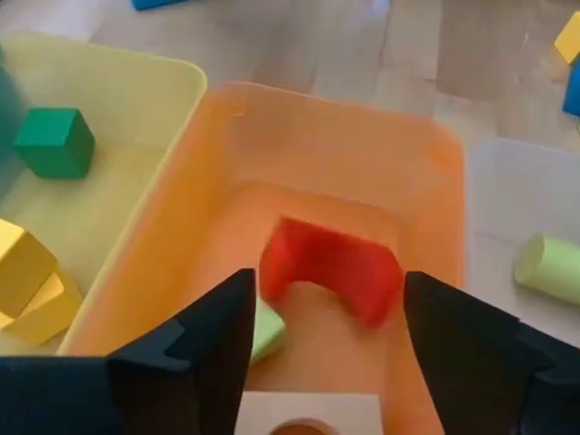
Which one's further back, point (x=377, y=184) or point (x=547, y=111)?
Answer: I'd go with point (x=547, y=111).
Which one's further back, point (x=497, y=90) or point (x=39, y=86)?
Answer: I'd go with point (x=497, y=90).
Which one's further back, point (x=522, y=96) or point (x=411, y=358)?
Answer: I'd go with point (x=522, y=96).
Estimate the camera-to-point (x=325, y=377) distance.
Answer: It's about 18.7 centimetres away.
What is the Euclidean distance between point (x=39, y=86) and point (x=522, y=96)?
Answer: Just about 34.4 centimetres.
